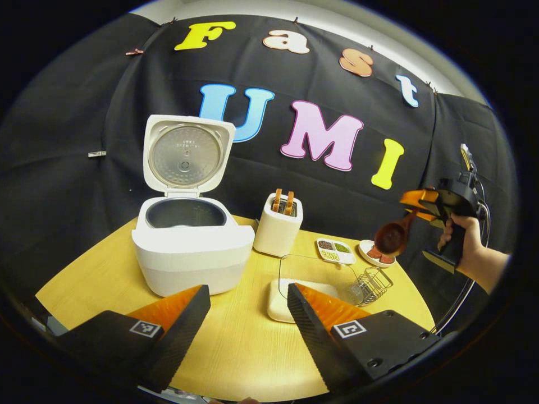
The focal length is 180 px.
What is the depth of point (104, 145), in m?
0.664
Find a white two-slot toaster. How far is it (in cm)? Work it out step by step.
Pixel: (278, 230)
Endpoints: (260, 217), (298, 229)
Apparent size = √((298 - 260)² + (229 - 217)²) = 40 px
True size ≈ 12.1 cm
Depth = focal length × true size / apparent size = 180 × 12.1 / 40 = 54.5 cm
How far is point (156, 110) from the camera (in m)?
0.664
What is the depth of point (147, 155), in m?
0.410
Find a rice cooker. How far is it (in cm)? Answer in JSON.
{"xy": [192, 252], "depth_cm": 26.2}
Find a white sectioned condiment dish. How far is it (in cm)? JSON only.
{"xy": [333, 251], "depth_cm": 61.4}
